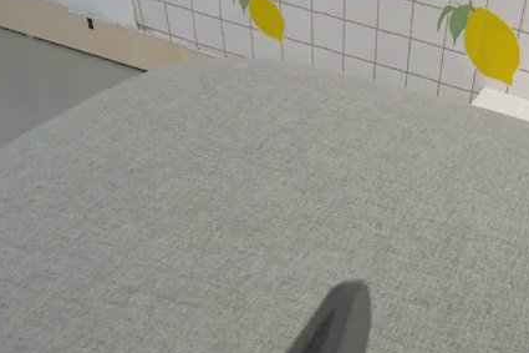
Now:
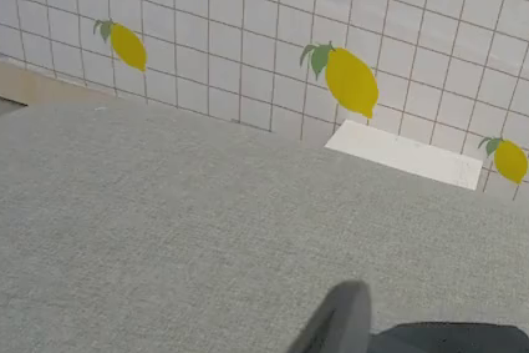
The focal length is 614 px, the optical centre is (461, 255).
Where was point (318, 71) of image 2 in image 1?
[456, 35]
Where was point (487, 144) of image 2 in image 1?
out of view
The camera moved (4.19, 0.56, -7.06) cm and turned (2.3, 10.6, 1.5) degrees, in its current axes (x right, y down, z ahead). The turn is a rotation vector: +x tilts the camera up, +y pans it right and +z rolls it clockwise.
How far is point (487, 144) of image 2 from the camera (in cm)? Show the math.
Match in image 1: out of view, so can't triangulate
Depth ≈ 93.8 cm
